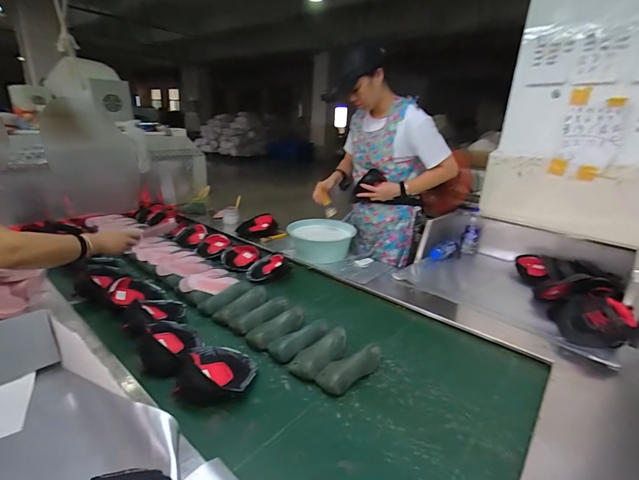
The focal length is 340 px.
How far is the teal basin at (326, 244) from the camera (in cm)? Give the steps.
Endpoints: (286, 231), (357, 231)
Actual size ≈ 32.5 cm
Size in pixels = 357 − 286 = 71 px
Depth = focal length × actual size ÷ size in pixels = 340 × 32.5 ÷ 71 = 155.6 cm
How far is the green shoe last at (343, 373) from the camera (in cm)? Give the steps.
Endpoints: (321, 389), (379, 346)
Actual size ≈ 18.2 cm
Size in pixels = √((379 − 321)² + (389 − 346)²) = 72 px
Depth = focal length × actual size ÷ size in pixels = 340 × 18.2 ÷ 72 = 85.9 cm
